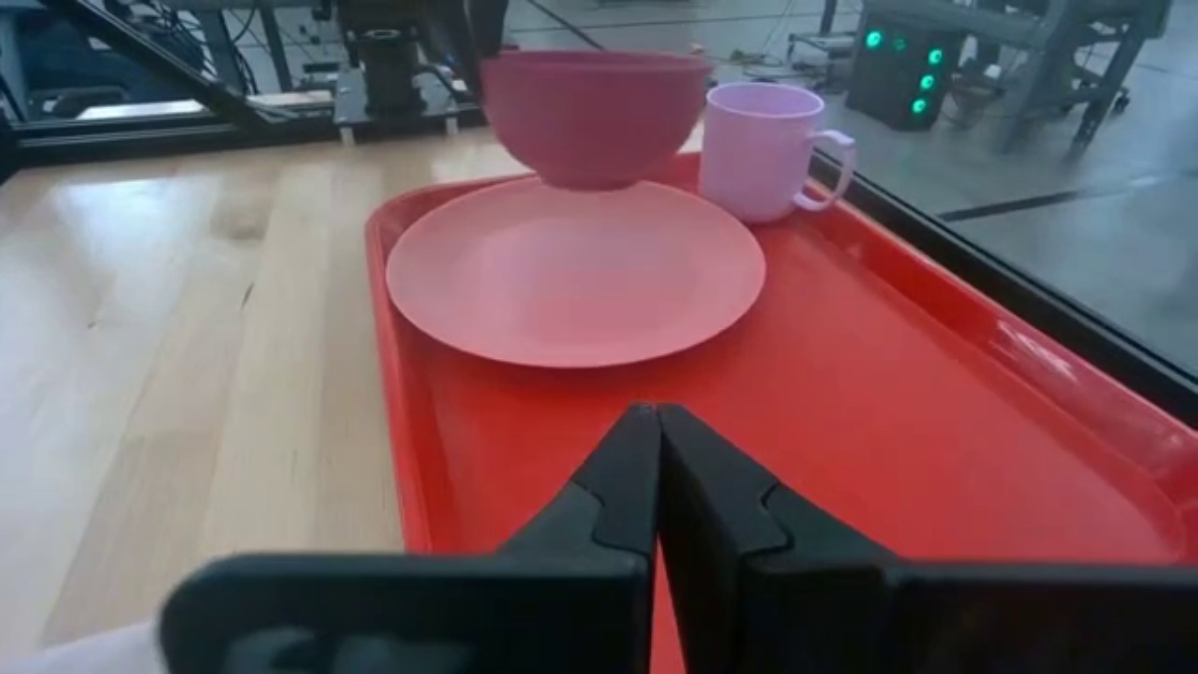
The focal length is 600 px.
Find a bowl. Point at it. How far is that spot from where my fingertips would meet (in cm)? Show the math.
Where the fingertips would meet: at (657, 438), depth ≈ 10.9 cm
Bowl: at (592, 111), depth ≈ 33.2 cm
Ahead = object depth − fingertip depth = 33.2 − 10.9 = 22.3 cm
Right of the fingertips ≈ -1.4 cm
Down from the fingertips ≈ -14.2 cm
Distance = √(ahead² + right² + down²) = √(22.3² + (-1.4)² + (-14.2)²) = 26.5 cm
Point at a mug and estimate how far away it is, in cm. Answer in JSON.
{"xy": [755, 118], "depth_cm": 43.3}
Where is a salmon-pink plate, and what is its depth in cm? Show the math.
Location: (551, 278)
Edges: (388, 267), (762, 280)
Size in the image = √((762 − 388)² + (280 − 267)²) = 374 px
Actual size ≈ 24.3 cm
Distance = focal length × actual size / size in the image = 600 × 24.3 / 374 = 39.0 cm
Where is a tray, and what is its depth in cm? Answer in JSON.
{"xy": [921, 412], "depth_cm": 32.3}
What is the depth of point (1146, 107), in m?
4.07
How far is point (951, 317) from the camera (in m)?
0.38
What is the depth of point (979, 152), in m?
3.45
